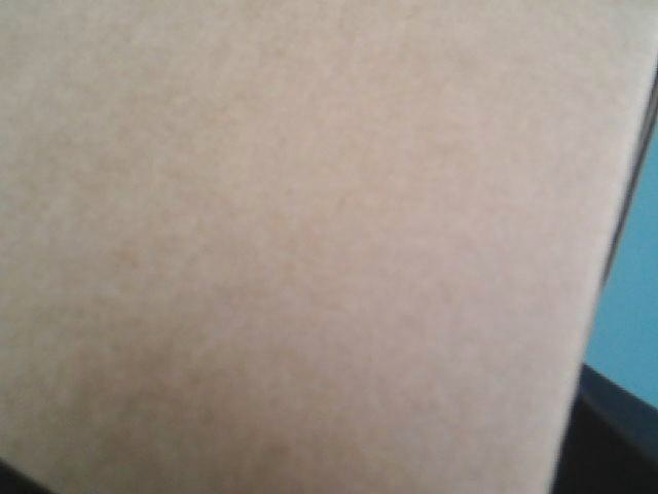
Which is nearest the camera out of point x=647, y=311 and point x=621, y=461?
Point x=621, y=461.
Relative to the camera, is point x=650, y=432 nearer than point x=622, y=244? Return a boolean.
True
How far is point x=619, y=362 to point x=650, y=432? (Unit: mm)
179 millimetres.
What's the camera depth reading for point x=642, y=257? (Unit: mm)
246 millimetres.
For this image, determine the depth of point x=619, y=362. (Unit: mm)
232 millimetres.
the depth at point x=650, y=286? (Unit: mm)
241 millimetres.
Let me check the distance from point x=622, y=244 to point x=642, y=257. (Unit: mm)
10 millimetres.
